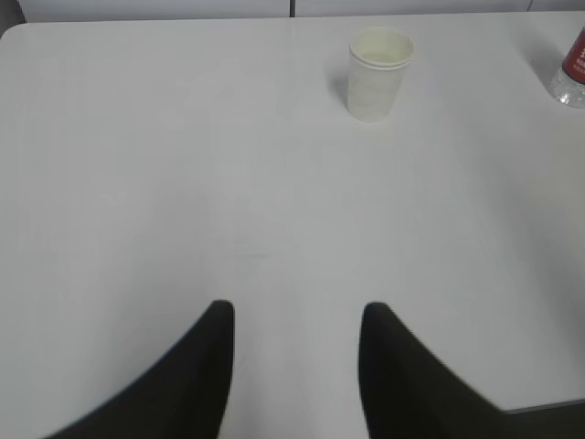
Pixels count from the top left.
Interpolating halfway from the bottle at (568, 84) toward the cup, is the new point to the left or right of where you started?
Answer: Left
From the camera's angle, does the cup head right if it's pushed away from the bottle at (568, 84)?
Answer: No
